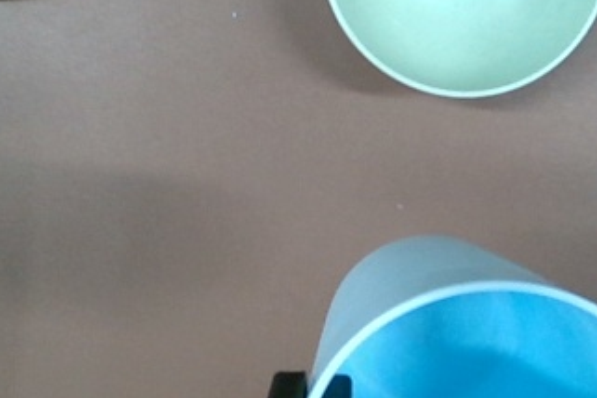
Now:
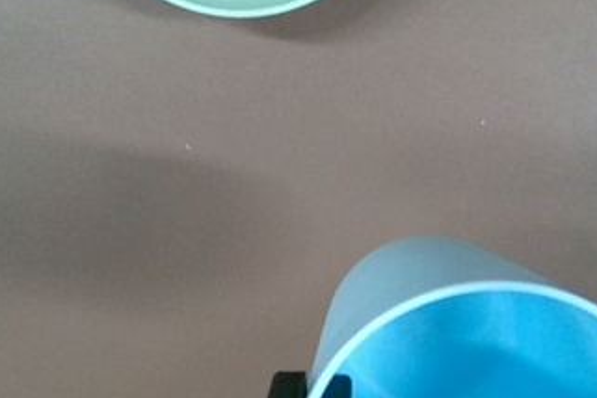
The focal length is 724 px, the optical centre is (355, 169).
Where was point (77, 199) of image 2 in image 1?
[303, 257]
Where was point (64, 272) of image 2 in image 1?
[291, 321]
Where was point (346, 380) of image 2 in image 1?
on the gripper
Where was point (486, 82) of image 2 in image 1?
out of view
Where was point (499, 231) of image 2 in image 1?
out of view
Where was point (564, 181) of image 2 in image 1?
out of view
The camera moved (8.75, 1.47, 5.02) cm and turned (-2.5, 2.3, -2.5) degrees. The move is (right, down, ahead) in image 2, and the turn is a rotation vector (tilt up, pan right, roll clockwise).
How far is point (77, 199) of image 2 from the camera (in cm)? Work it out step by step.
Match in image 1: (303, 257)
Lens distortion: small
With the camera's turn undone = (303, 257) rotated by (2.5, -2.3, 2.5) degrees = (271, 222)
Parallax in x = 271 - 77 = 194 px
Pixels from centre = 271 - 355 = -84 px
Depth = (focal length * move right - pixels from centre * move ahead) / parallax = (724 * 8.75 - (-84) * 5.02) / 194 = (6335 - (-421.68)) / 194 = 6756.68 / 194 = 34.8 cm
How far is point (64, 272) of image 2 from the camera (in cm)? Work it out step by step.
Match in image 1: (291, 321)
Lens distortion: small
With the camera's turn undone = (291, 321) rotated by (2.5, -2.3, 2.5) degrees = (256, 285)
Parallax in x = 256 - 64 = 192 px
Pixels from centre = 256 - 355 = -99 px
Depth = (focal length * move right - pixels from centre * move ahead) / parallax = (724 * 8.75 - (-99) * 5.02) / 192 = (6335 - (-496.98)) / 192 = 6831.98 / 192 = 35.6 cm
